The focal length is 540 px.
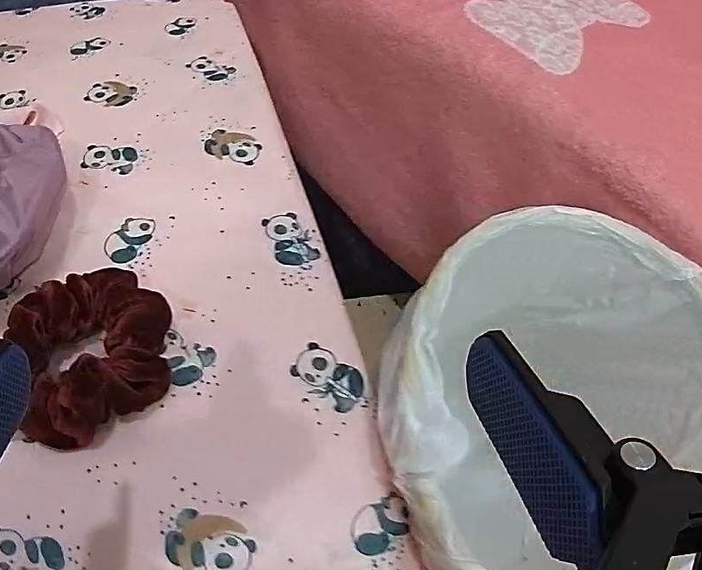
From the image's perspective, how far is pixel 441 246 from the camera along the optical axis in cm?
46.5

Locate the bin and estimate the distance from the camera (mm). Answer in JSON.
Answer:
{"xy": [599, 309], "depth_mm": 360}

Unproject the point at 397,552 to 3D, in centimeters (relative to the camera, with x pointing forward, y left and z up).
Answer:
(20.4, -2.3, -11.0)

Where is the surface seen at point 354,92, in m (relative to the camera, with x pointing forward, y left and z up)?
(0.458, -0.006, 0.168)

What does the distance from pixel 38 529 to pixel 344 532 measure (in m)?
0.12

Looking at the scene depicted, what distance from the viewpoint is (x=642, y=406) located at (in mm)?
359

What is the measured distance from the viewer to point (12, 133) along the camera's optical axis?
240 mm

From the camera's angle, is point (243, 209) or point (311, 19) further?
point (311, 19)

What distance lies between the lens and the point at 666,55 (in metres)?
0.43

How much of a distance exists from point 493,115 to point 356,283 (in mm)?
263

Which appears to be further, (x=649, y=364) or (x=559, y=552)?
(x=649, y=364)

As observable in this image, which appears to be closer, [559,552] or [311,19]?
[559,552]

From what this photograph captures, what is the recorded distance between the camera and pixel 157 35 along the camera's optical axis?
0.38 metres

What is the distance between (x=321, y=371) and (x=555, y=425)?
0.538 feet

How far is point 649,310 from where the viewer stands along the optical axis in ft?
1.10

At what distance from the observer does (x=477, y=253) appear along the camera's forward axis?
0.29 meters

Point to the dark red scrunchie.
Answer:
(92, 352)

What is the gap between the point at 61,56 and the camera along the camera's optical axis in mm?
342

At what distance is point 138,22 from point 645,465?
17.84 inches
